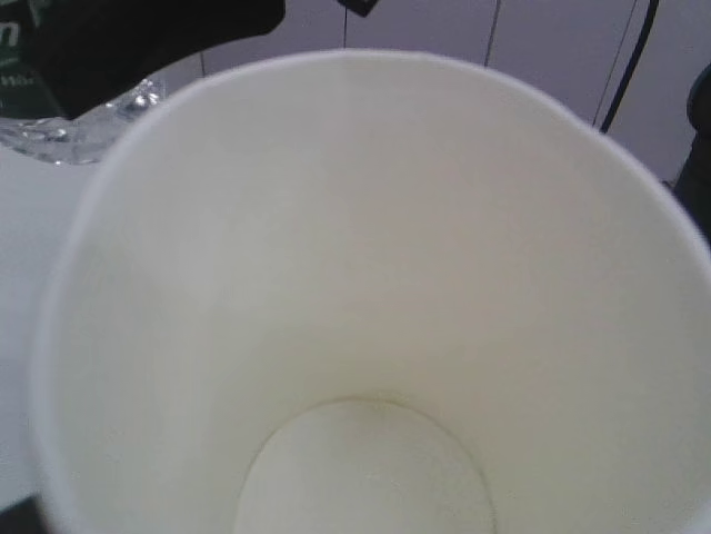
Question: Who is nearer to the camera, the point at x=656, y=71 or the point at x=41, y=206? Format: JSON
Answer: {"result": "point at x=41, y=206"}

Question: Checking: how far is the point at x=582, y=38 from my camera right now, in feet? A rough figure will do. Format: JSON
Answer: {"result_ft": 5}

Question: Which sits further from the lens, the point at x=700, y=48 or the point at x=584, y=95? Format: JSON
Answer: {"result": "point at x=584, y=95"}

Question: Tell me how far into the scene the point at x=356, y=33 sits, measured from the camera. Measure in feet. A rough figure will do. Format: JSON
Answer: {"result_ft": 5}

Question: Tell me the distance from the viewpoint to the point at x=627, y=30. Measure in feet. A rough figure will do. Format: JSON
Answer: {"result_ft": 5}

